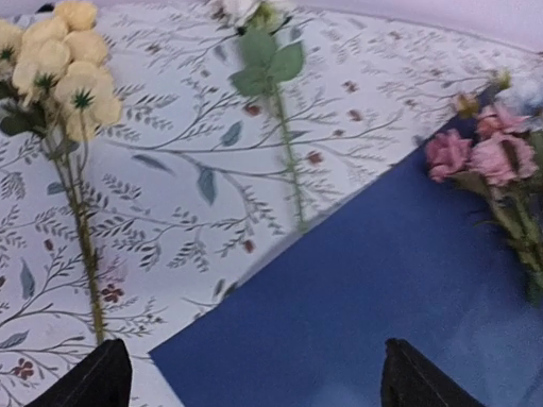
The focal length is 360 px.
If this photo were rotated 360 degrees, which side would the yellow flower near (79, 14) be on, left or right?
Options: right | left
left
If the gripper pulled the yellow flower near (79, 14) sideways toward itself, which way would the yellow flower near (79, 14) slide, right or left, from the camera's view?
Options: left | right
right
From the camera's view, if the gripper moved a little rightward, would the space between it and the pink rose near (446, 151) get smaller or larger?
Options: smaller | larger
smaller
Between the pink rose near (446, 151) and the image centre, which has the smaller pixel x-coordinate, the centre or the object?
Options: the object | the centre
the centre
